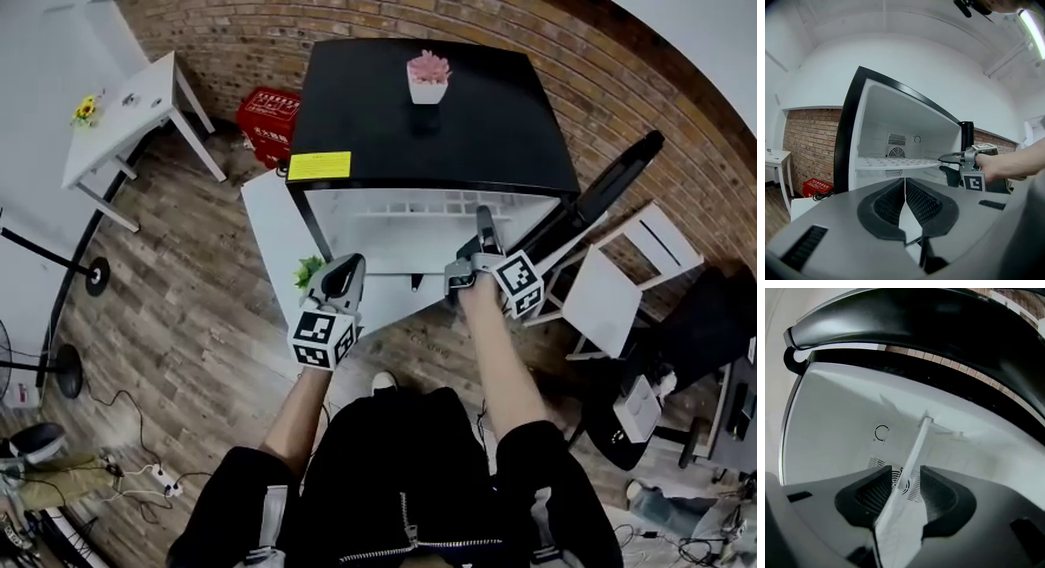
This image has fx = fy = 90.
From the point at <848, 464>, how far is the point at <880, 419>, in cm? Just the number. 15.7
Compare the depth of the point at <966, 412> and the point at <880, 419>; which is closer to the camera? point at <966, 412>
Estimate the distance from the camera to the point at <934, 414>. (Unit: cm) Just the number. 9.4
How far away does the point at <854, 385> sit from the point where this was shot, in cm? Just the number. 9.2
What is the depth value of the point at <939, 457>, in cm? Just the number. 25.2
